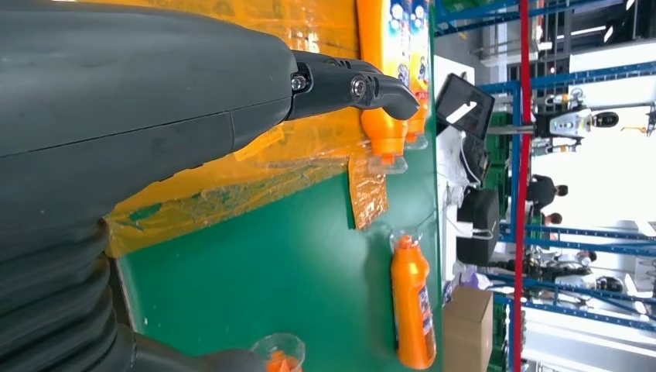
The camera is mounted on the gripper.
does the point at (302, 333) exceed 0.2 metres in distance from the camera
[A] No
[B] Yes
B
